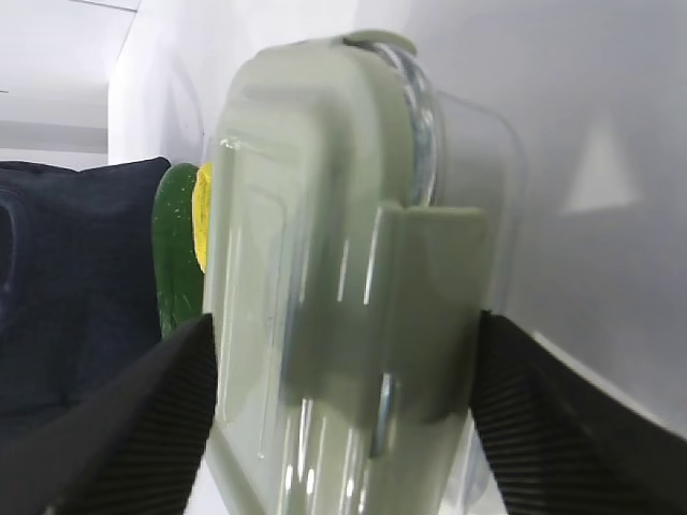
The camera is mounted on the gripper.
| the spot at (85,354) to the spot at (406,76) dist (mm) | 346 |
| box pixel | (323,300) |
